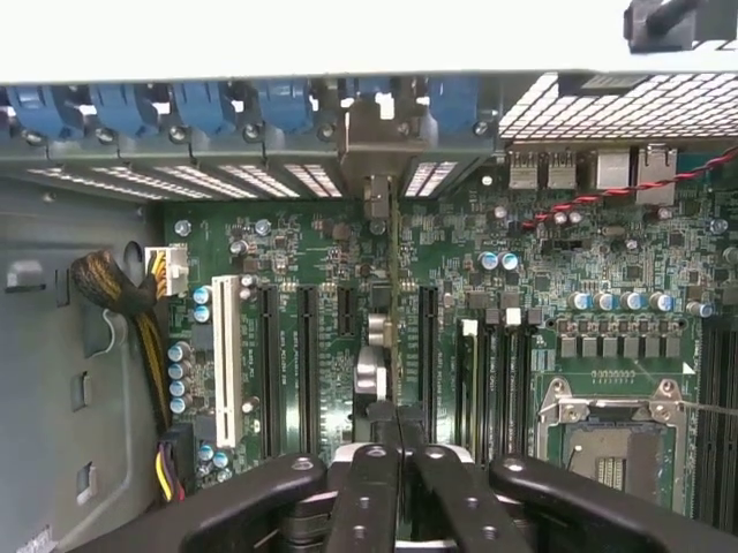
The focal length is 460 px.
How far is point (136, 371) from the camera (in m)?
0.219
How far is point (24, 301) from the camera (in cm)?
15.2
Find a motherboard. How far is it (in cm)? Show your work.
Pixel: (557, 339)
Edge pixels: (170, 338), (728, 341)
Span in pixels = √((728 − 170)² + (341 − 338)²) = 558 px
Actual span ≈ 28.5 cm
Distance from the camera = focal length × actual span / span in pixels = 460 × 28.5 / 558 = 23.5 cm
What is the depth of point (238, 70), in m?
0.080
